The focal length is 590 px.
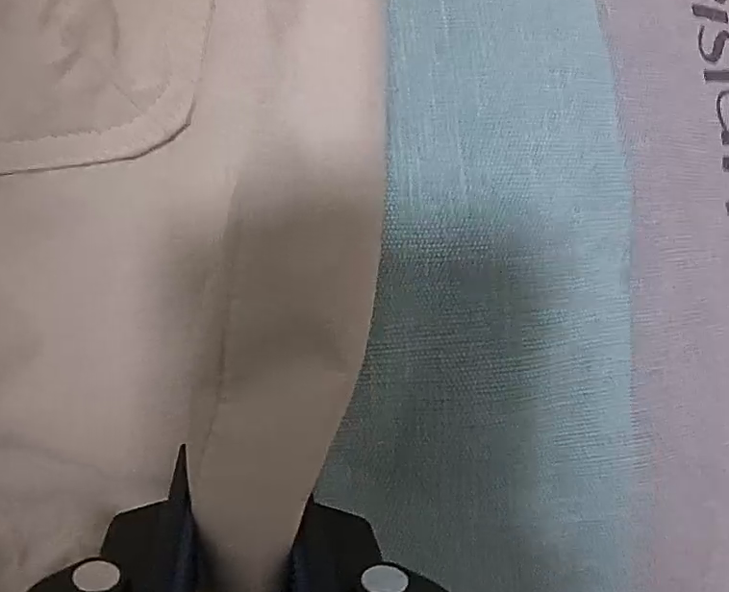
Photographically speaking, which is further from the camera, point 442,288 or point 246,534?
point 442,288

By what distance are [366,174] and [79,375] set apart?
83 millimetres

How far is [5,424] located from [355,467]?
87 mm

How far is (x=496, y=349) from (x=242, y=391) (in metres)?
0.081

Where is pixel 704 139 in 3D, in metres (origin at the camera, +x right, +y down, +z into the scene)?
(0.108, -0.048, 0.159)

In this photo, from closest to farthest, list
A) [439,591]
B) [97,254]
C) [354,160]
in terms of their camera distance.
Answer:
[439,591]
[354,160]
[97,254]

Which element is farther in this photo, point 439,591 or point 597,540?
point 597,540

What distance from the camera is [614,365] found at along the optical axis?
155mm

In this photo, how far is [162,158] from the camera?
0.453ft

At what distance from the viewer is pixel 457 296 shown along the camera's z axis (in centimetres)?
14.9

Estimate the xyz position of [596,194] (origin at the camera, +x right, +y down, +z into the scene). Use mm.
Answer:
(65, -28, 154)

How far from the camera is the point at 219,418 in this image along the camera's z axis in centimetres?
8.8

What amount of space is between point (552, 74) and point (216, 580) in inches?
5.85

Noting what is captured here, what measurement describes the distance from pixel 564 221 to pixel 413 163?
4.4cm

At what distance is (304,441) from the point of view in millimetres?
89

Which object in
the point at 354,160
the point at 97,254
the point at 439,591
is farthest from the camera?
the point at 97,254

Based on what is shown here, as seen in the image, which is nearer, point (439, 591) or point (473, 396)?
point (439, 591)

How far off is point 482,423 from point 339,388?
70mm

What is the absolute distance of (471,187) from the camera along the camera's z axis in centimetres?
15.1

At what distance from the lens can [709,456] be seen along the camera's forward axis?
15.7cm

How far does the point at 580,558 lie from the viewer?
0.152 m

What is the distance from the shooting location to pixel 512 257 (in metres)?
0.152

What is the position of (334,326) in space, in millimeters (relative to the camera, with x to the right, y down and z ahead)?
(-5, 5, 90)
